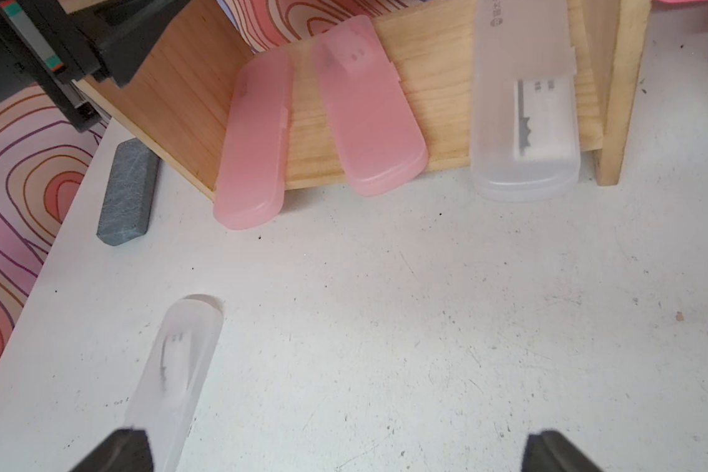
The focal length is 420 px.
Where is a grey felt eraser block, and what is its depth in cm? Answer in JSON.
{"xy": [123, 221], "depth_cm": 57.9}
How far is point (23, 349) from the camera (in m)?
0.580
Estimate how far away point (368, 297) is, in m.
0.401
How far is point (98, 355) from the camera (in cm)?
51.5
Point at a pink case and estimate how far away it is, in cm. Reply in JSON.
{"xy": [373, 125], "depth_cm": 38.5}
